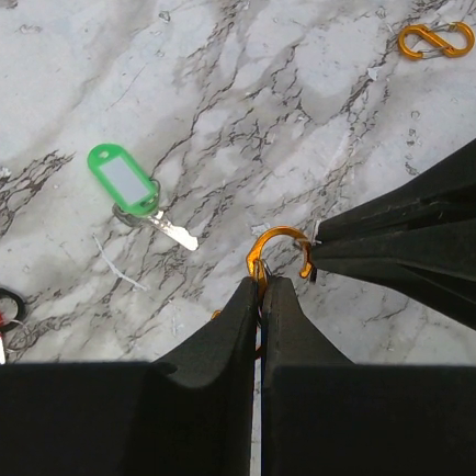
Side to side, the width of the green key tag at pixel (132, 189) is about 2.2 centimeters.
